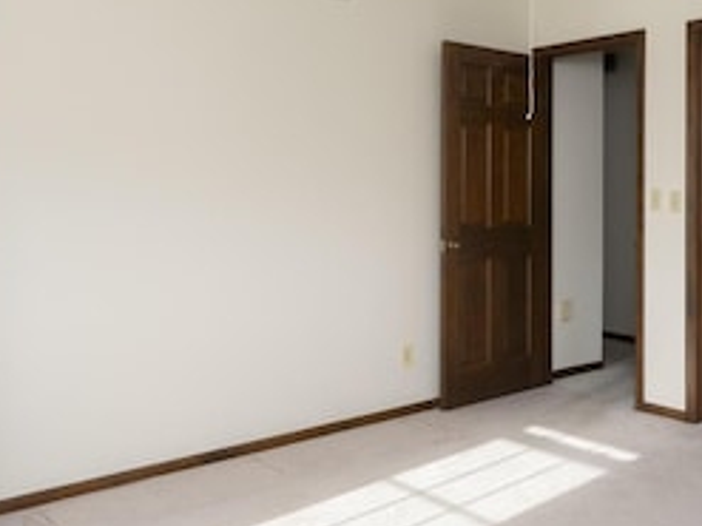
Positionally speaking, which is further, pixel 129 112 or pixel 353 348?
pixel 353 348

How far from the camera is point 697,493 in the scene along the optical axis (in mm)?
3289

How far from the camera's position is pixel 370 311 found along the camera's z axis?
4.63m

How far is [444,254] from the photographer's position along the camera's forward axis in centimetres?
474

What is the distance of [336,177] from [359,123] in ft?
1.01

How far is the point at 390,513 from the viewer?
338 cm

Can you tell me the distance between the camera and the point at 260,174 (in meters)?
4.23

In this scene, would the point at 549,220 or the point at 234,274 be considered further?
the point at 549,220

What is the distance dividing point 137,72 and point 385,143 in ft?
4.19

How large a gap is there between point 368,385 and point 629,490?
1632 millimetres

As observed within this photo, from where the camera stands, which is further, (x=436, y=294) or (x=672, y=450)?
(x=436, y=294)

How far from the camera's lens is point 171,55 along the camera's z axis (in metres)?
3.95

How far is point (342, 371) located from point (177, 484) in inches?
38.6

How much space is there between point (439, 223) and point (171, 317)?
1.49 meters

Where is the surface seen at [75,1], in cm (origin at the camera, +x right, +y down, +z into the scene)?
(-105, -105, 373)

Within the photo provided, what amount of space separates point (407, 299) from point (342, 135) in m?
0.96

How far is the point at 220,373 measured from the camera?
13.8 ft

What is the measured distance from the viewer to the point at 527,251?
16.5ft

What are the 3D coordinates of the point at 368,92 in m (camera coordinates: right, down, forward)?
(0.10, -0.89, 4.51)

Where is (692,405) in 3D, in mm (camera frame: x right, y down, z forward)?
(1754, 749, 4245)

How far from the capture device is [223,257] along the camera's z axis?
4.17m
